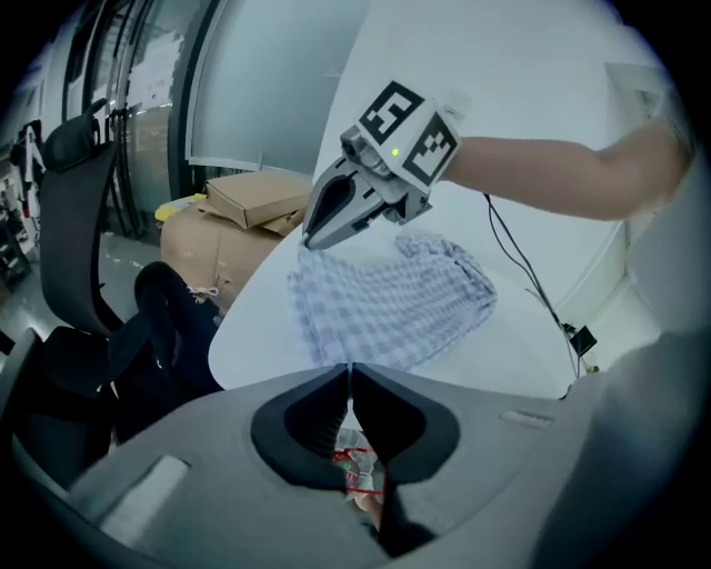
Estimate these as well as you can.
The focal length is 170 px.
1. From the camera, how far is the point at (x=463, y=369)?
Around 200 mm.
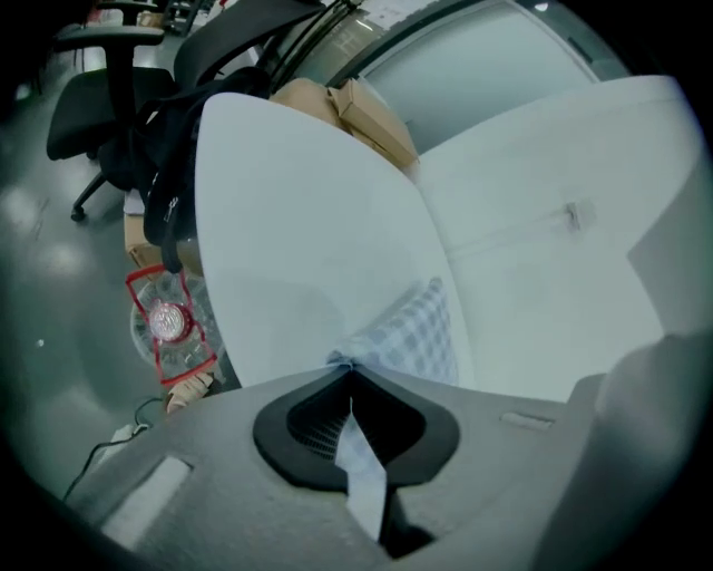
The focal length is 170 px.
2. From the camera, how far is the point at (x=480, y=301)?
Around 529 mm.
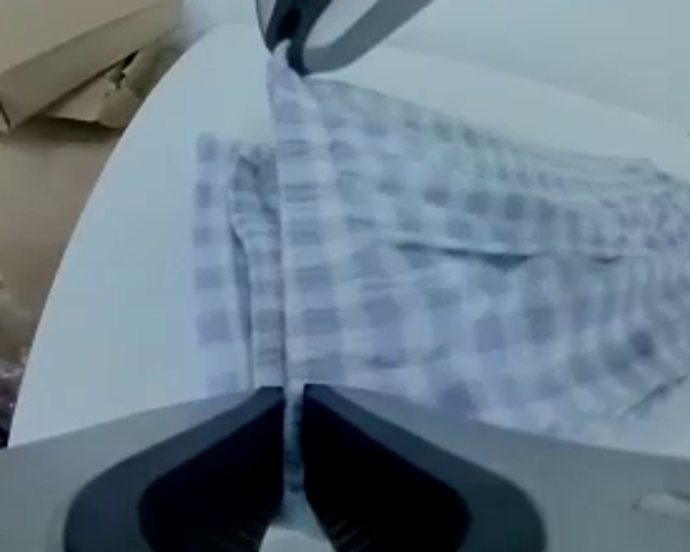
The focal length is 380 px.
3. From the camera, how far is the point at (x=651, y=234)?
Around 265 mm.
